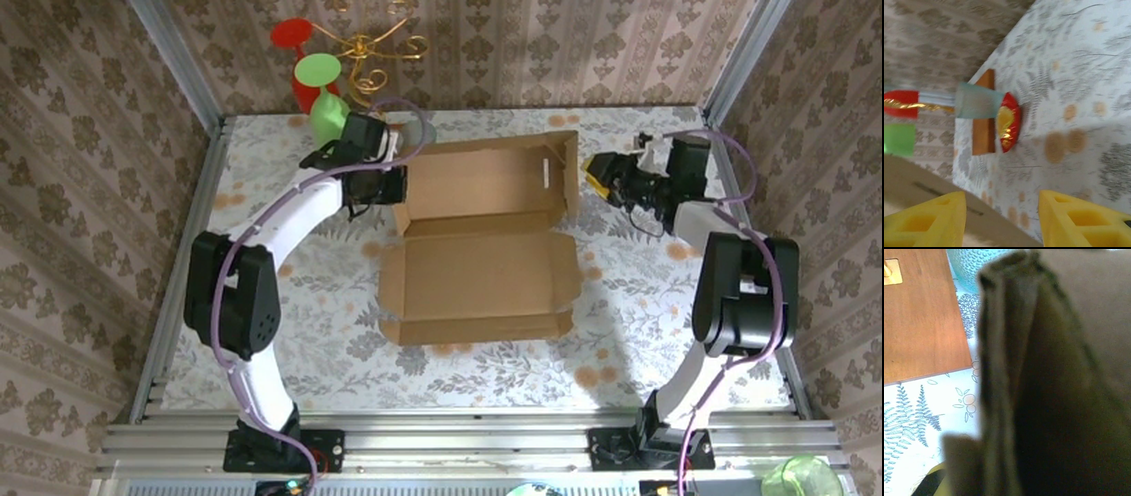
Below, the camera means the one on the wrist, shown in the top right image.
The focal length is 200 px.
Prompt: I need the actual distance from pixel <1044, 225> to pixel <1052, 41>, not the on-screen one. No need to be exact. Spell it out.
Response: Twenty-nine centimetres.

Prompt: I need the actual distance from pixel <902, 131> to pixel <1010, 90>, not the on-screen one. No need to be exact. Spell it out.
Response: Twenty-seven centimetres.

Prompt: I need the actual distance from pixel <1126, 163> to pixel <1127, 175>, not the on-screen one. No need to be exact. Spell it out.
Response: One centimetre.

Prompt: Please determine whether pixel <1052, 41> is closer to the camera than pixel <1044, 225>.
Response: No.

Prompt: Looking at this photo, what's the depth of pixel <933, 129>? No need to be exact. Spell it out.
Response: Eighty-nine centimetres.

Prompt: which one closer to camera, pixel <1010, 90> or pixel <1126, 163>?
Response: Pixel <1126, 163>.

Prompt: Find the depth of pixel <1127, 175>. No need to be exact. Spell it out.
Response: Nineteen centimetres.

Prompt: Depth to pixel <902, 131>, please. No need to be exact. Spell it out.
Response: Forty-six centimetres.

